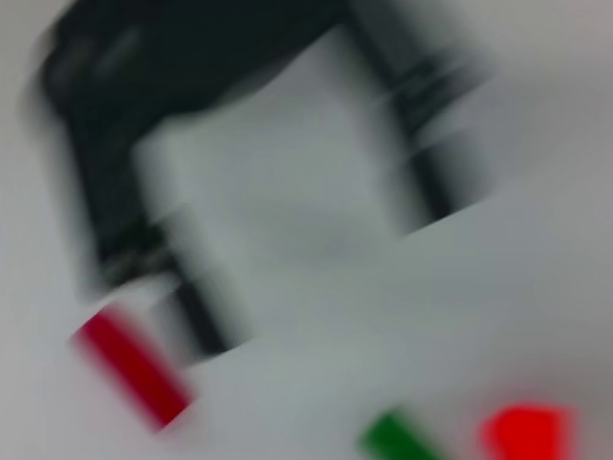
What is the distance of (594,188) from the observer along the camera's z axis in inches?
13.42

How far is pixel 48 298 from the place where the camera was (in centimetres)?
30.6

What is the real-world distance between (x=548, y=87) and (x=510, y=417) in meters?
0.143

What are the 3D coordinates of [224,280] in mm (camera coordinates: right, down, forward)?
(-31, 19, 314)

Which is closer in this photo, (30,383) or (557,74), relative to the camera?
(30,383)

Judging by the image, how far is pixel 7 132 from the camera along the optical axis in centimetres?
33.3

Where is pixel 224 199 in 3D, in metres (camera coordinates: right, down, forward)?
(-0.032, -0.012, 0.328)

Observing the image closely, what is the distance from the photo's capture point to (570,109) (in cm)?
35.5

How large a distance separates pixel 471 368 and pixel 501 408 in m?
0.017

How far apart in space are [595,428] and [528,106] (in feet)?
0.429

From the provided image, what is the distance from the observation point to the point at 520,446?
28.5cm

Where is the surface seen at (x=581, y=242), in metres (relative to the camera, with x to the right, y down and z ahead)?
(0.104, 0.005, 0.331)

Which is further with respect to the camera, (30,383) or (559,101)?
(559,101)

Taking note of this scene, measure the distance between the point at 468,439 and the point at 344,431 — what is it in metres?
0.043

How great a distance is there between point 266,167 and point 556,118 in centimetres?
12.0

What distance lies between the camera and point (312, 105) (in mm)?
347

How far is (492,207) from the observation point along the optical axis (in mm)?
334

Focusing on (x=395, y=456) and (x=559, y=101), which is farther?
(x=559, y=101)

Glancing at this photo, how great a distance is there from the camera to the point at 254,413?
0.967 ft

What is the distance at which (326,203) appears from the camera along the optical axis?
1.083 ft

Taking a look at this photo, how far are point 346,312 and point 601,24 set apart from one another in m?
0.171
